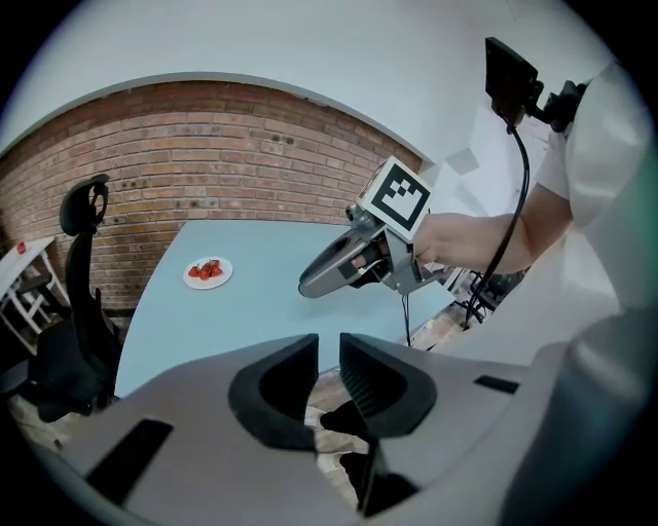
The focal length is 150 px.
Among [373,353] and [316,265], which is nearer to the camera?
[373,353]

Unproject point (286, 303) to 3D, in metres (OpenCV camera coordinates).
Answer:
(-0.116, 0.118, 0.410)

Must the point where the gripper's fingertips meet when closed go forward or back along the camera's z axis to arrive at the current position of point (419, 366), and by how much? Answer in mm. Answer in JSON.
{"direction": "back", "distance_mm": 49}

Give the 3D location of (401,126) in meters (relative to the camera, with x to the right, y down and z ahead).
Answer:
(0.432, -0.794, 0.699)

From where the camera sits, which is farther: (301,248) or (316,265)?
(301,248)

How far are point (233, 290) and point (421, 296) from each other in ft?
2.255

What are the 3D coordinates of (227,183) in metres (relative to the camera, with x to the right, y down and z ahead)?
(-0.499, -0.385, 0.646)

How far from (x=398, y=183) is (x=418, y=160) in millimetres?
1324

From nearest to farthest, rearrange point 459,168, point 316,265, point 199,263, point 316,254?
point 316,265, point 199,263, point 316,254, point 459,168

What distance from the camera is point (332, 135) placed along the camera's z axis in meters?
0.708

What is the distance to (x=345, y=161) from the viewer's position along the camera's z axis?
2.725 feet

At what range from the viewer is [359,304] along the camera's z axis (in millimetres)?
474

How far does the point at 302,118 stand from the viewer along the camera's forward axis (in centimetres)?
60.5

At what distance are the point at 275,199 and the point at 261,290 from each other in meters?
0.574

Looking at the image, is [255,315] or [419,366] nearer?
[419,366]

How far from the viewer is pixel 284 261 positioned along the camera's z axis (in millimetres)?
566

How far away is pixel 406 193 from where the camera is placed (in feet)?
0.480

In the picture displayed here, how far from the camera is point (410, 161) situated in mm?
1006

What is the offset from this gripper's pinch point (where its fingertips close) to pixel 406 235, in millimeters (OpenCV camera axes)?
(75, -80, 44)

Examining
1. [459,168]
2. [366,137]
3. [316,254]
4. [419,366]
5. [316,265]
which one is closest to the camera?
[419,366]

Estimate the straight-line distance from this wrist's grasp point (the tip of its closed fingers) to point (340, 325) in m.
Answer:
0.309

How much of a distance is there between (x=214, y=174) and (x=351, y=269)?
82.7cm

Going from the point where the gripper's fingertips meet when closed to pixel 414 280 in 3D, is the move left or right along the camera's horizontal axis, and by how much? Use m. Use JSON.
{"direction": "right", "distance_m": 0.110}

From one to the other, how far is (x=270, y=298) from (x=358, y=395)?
1.223 ft

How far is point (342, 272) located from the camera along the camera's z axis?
0.181m

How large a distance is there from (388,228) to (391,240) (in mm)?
15

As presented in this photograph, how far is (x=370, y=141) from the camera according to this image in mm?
801
